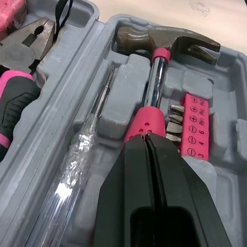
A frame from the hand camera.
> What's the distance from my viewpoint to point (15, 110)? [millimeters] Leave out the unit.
111
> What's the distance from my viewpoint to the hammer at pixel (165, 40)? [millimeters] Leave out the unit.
156
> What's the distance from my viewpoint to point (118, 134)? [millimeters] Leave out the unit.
121
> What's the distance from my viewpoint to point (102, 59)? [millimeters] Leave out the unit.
143
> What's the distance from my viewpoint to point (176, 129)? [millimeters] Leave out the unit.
128
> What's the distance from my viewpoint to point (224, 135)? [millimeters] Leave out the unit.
127
